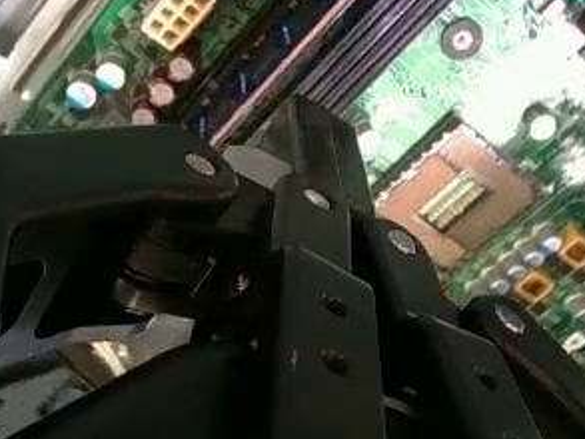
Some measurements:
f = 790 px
If I'm looking through this camera, how far away is point (372, 8)? In centimeters, please. No need to be exact. Approximately 20 cm
As seen in the photo, which lies farther from the camera: point (544, 216) or point (60, 46)? Point (544, 216)
Depth ordering question: point (518, 6) in front of point (30, 370) relative to the camera? Yes or no? Yes
Looking at this photo, what's the depth of point (18, 254)? In centimeters, please. No need to be exact. Approximately 9 cm
What's the depth to point (190, 218)? In centimeters, please. No need to be exact. Approximately 11 cm
How much is the distance from point (544, 216) to point (18, 254)? In centimeters, please. No need to be exact. Approximately 20 cm
